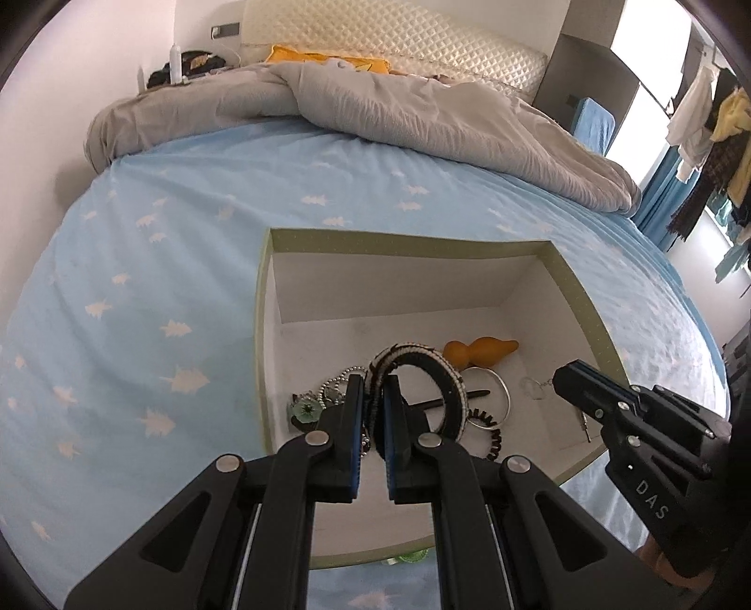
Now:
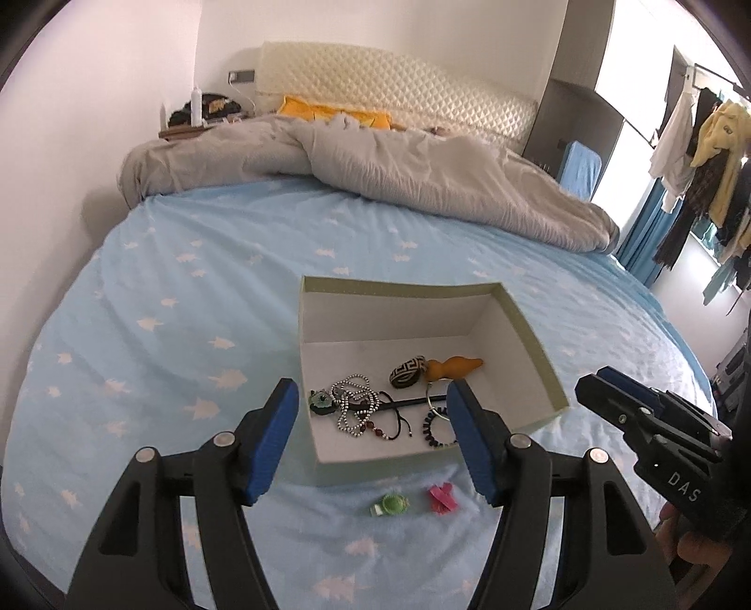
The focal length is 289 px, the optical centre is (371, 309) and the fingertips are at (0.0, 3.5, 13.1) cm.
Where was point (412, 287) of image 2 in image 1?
[426, 241]
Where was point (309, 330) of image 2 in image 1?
[285, 305]
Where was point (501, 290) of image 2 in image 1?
[551, 251]
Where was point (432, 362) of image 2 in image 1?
[454, 345]
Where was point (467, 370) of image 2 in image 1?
[500, 356]
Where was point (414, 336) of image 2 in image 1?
[431, 309]
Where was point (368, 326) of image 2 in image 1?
[368, 297]
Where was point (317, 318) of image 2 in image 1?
[294, 288]
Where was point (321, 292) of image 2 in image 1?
[299, 251]
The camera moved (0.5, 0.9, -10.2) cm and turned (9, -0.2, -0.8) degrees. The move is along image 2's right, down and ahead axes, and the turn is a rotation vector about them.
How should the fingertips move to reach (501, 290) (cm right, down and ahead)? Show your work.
In image 1: (551, 251)
Lens distortion: too large to triangulate
Estimated depth ≈ 32.9 cm
Right of the camera ≈ 15.9 cm
Down from the camera ≈ -2.3 cm
From the fingertips = (right, down, depth) − fingertips = (15.9, -2.3, 32.9) − (0.0, 3.5, 13.1) = (15.9, -5.8, 19.8) cm
Between the fingers? no
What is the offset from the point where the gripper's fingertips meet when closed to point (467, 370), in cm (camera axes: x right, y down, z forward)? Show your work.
In image 1: (500, 356)
Lens distortion: too large to triangulate
Estimated depth ≈ 34.6 cm
Right of the camera ≈ 12.2 cm
Down from the camera ≈ 7.8 cm
From the fingertips = (right, down, depth) − fingertips = (12.2, 7.8, 34.6) − (0.0, 3.5, 13.1) = (12.2, 4.3, 21.5) cm
Between the fingers? no
